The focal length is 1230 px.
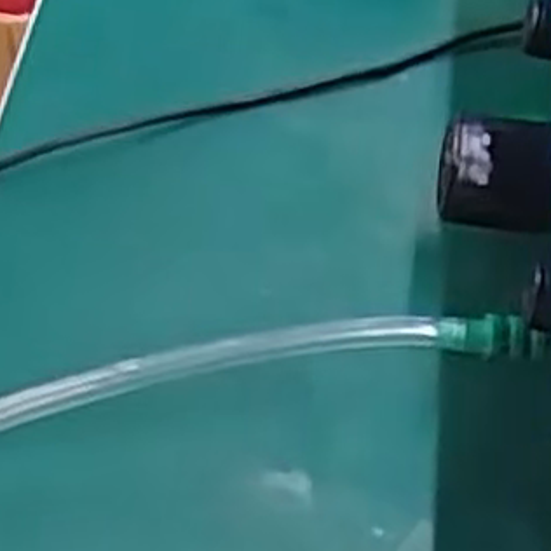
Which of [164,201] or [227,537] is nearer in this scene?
[227,537]

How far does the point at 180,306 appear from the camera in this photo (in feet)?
1.067

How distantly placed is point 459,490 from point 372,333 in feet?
0.130

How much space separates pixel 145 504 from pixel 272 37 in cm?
14.3

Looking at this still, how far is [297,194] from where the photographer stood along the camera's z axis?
1.094 ft

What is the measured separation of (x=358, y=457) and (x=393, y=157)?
0.089 meters

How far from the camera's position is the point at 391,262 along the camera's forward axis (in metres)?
0.324

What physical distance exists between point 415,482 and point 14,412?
0.092m

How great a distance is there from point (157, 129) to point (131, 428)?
0.086 metres

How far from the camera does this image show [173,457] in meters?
0.285

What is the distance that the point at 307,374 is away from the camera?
0.981ft

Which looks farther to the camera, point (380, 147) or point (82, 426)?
point (380, 147)

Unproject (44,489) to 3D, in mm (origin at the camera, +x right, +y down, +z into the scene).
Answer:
(-52, 48, 281)

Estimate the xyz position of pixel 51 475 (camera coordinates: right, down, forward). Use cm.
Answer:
(-5.1, 4.5, 28.3)

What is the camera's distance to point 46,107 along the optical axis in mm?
329

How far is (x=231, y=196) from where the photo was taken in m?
0.332

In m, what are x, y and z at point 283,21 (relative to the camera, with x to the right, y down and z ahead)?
(0.002, -0.074, 0.356)

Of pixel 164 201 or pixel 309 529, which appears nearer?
pixel 309 529

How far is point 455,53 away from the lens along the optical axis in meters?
0.357

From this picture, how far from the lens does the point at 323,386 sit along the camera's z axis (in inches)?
11.68

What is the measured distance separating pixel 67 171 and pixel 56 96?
2.3 cm
